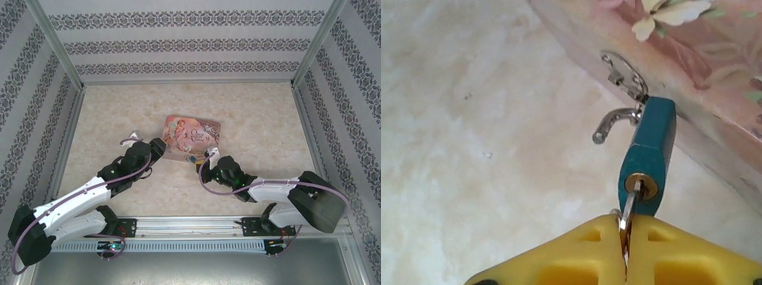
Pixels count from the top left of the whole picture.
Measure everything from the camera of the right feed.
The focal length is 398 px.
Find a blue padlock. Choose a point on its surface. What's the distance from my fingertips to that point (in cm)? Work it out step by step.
Where the fingertips would meet: pixel (622, 237), depth ≈ 9.3 cm
Blue padlock: pixel (645, 155), depth ≈ 9.3 cm
Forward = object depth - fingertip depth = 9.3 - 9.3 = 0.0 cm
Right of the fingertips ≈ 0.5 cm
Down from the fingertips ≈ -1.9 cm
Total distance = sqrt(forward^2 + right^2 + down^2) = sqrt(0.0^2 + 0.5^2 + (-1.9)^2) = 2.0 cm
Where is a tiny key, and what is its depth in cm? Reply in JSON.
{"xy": [632, 202], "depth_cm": 9.0}
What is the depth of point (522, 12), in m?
0.305
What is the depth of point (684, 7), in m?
0.122
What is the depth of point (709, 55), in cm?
10.7
